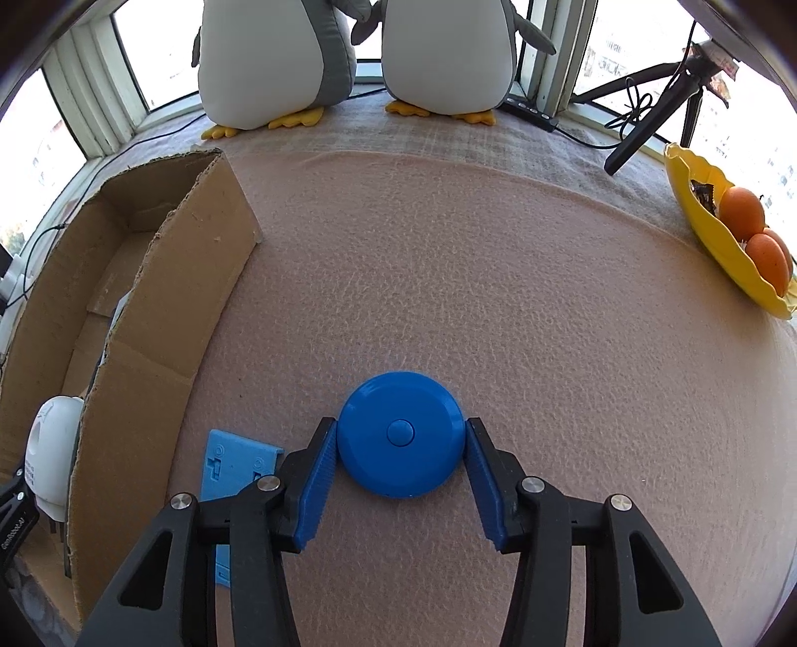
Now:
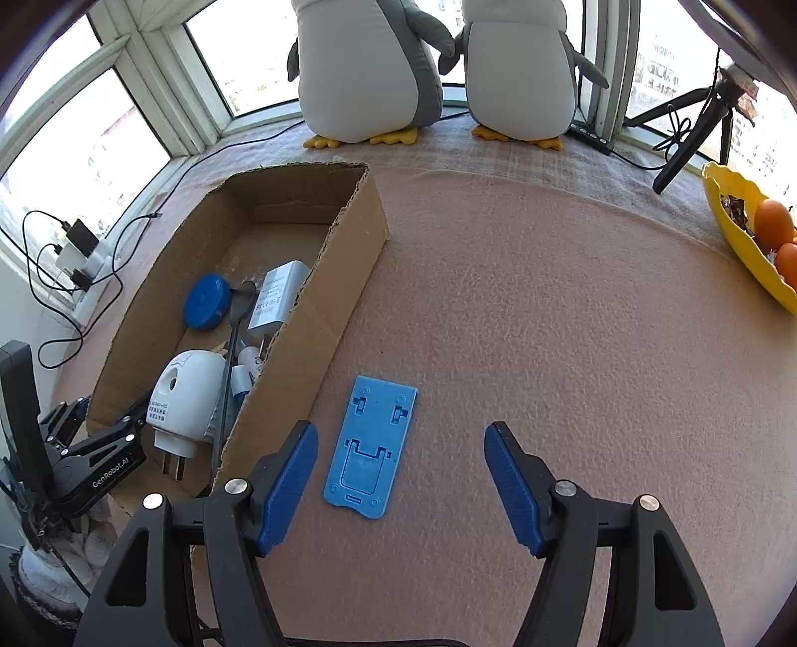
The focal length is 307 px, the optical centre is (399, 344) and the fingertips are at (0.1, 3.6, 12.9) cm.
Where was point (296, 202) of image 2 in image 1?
[166, 204]
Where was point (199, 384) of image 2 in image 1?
[56, 444]
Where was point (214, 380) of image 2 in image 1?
[71, 438]
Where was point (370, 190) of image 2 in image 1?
[222, 183]
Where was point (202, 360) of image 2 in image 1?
[63, 411]
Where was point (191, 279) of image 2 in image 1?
[69, 306]
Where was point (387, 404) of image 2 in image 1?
[244, 469]
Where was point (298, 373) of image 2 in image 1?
[134, 435]
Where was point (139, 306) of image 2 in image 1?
[19, 342]
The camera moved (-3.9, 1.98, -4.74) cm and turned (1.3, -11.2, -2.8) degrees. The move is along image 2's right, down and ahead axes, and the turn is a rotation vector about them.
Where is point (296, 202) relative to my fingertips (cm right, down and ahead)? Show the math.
Same point in image 1: (166, 204)
Lens distortion: too large to triangulate
Depth ≈ 23.1 cm
Right of the camera ≈ -8.8 cm
Down from the camera ≈ -12.1 cm
From the fingertips = (right, down, depth) − fingertips = (-8.8, -12.1, 23.1) − (0.1, 3.6, 12.9) = (-8.9, -15.7, 10.2) cm
Would the fingertips close on that exact spot? no
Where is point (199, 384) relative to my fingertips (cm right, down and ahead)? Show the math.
Same point in image 1: (56, 444)
Lens distortion: too large to triangulate
Depth ≈ 14.4 cm
Right of the camera ≈ -11.1 cm
Down from the camera ≈ 2.2 cm
From the fingertips = (right, down, depth) − fingertips = (-11.1, 2.2, 14.4) − (0.1, 3.6, 12.9) = (-11.2, -1.4, 1.5) cm
Would the fingertips close on that exact spot? no
